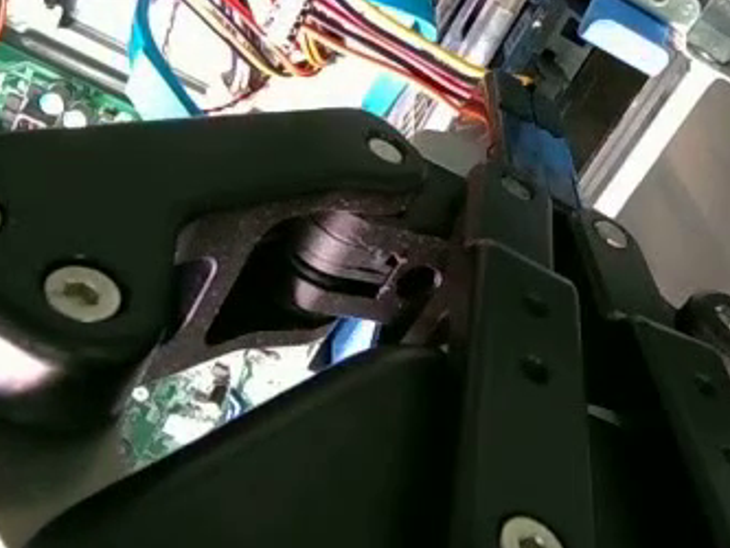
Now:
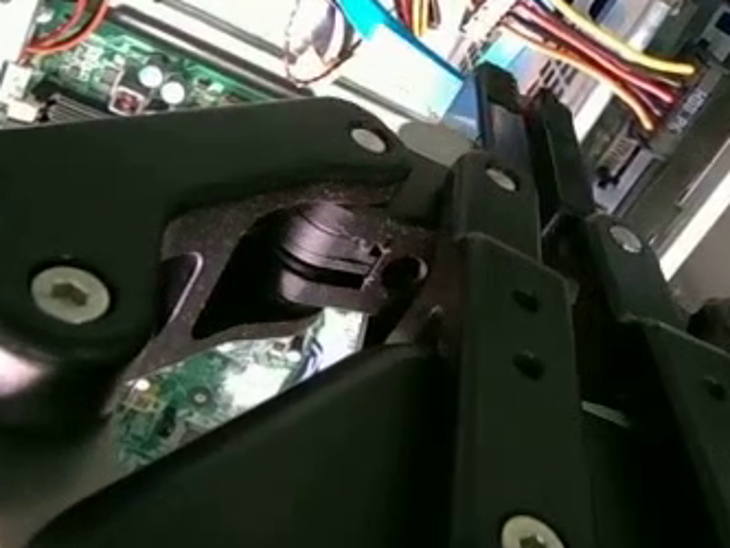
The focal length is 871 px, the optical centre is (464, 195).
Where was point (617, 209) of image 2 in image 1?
hidden
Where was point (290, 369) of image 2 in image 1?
[210, 418]
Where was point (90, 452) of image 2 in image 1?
on the gripper
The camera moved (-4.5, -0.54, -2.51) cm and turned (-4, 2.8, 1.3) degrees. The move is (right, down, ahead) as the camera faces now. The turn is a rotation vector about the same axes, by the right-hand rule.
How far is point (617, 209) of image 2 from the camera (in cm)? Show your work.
Same point in image 1: hidden, so can't triangulate
Depth by eye ≈ 20.9 cm
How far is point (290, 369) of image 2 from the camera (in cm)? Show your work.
Same point in image 1: (210, 418)
Lens distortion: small
Without the rotation = (210, 418) rotated by (4, -2.8, -1.3) degrees = (172, 363)
Shift in x = 172 - 290 = -118 px
Pixels from centre = 172 - 464 = -292 px
Depth = (focal length * move right - pixels from centre * move ahead) / shift = (871 * (-4.5) - (-292) * (-2.51)) / (-118) = (-3919.5 - 732.92) / (-118) = -4652.42 / (-118) = 39.4 cm
